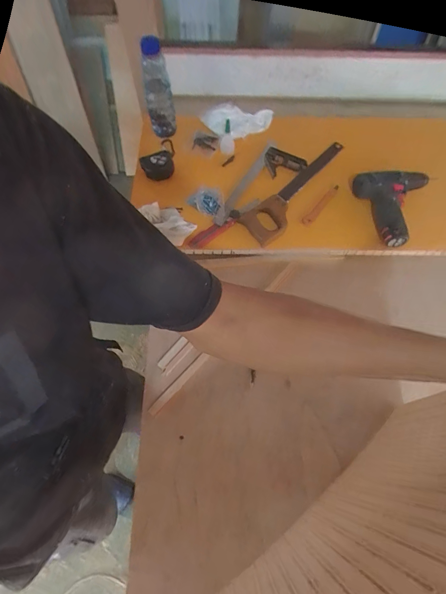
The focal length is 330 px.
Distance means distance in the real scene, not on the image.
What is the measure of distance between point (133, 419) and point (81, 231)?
0.692m

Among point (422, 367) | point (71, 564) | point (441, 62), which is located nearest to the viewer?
point (422, 367)

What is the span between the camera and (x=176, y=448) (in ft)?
1.892

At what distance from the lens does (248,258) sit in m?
0.734

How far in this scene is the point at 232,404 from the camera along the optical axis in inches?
23.88

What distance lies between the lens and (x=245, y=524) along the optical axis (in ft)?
1.711

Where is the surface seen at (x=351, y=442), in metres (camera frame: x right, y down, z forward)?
(0.229, 0.260, 0.580)

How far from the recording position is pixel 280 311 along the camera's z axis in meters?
0.321

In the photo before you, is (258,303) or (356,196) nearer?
(258,303)

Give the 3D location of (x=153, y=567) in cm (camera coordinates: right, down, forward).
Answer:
(-10.7, 41.7, 49.9)

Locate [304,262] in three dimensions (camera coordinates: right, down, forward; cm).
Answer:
(17.9, -7.7, 72.0)

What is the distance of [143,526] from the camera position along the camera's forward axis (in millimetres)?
528

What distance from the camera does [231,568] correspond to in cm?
49.4

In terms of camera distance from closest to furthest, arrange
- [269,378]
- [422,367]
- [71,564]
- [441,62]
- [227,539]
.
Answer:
[422,367] → [227,539] → [269,378] → [441,62] → [71,564]

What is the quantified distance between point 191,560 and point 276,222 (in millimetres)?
644

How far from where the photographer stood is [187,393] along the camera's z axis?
2.011ft

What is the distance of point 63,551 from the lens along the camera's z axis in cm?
60.9

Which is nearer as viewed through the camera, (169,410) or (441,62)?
(169,410)

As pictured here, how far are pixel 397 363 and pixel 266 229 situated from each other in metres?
0.471

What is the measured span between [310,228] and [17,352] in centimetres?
87.9

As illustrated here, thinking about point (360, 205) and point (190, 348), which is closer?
point (190, 348)

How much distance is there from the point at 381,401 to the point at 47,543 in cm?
58.0

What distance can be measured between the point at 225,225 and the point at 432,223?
62.7 centimetres
